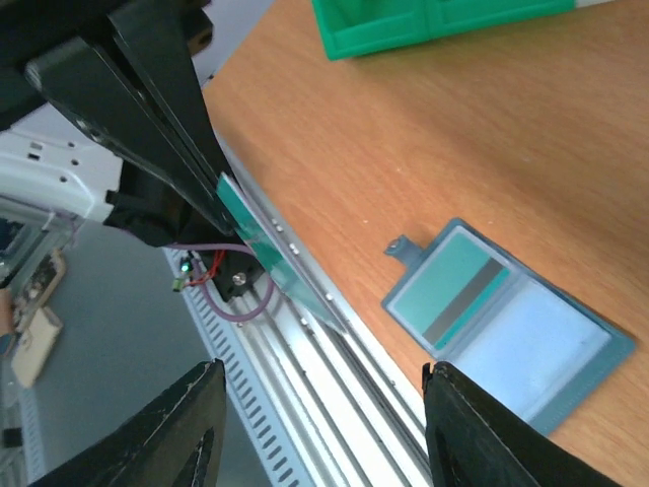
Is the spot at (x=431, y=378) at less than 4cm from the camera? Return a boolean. False
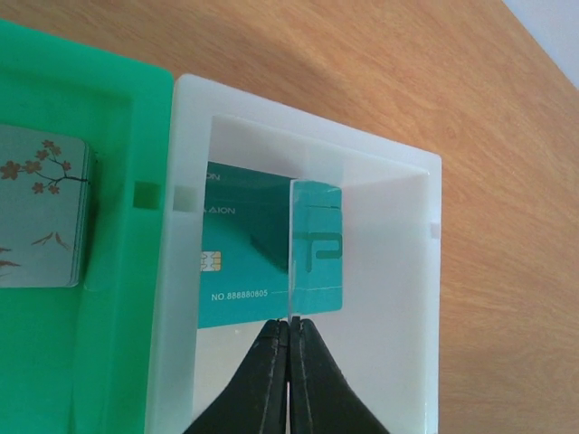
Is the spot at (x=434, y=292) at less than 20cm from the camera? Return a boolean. True
